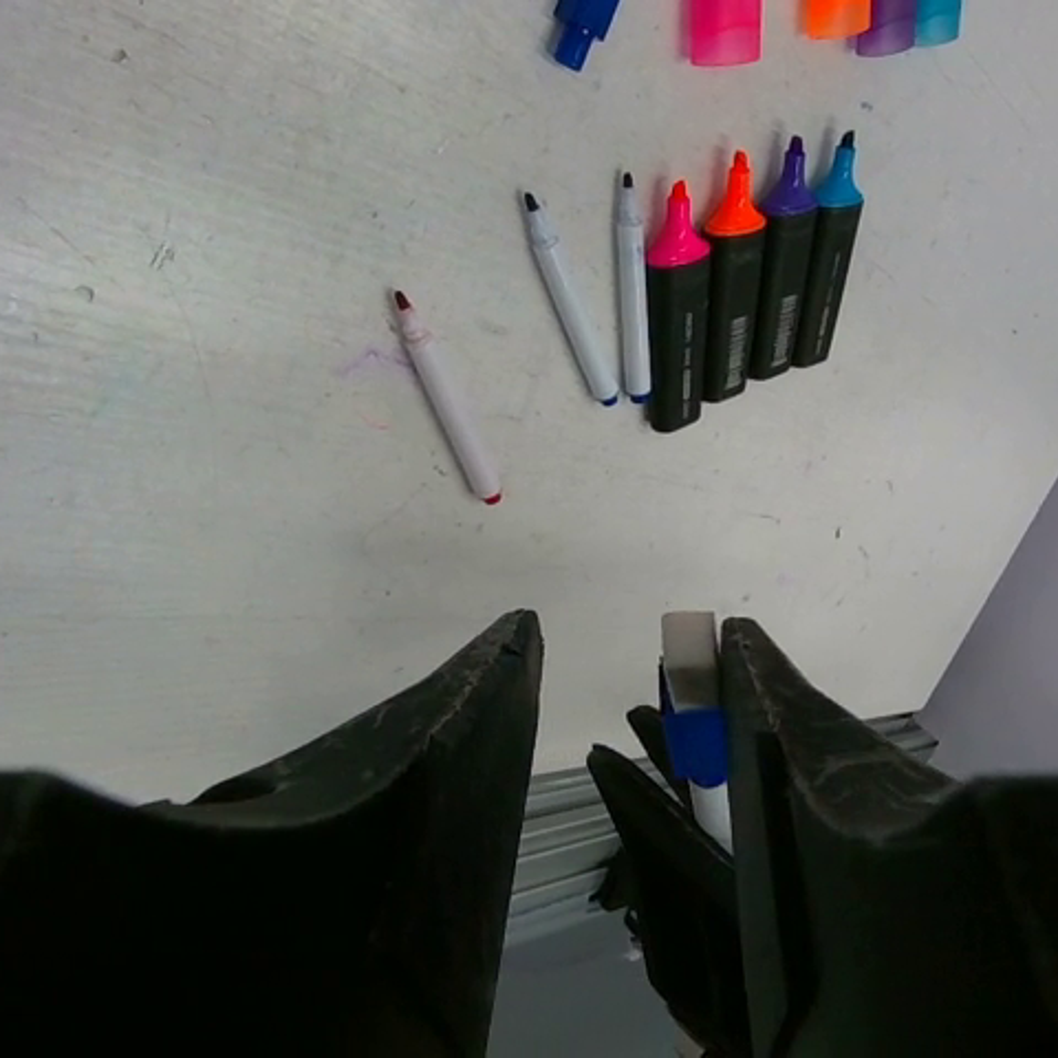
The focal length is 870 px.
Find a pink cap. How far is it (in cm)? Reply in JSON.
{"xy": [741, 45], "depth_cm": 28.1}
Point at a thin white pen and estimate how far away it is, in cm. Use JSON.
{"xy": [450, 408], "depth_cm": 28.9}
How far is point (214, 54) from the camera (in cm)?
20.5
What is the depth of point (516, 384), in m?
0.31
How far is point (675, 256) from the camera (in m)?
0.31
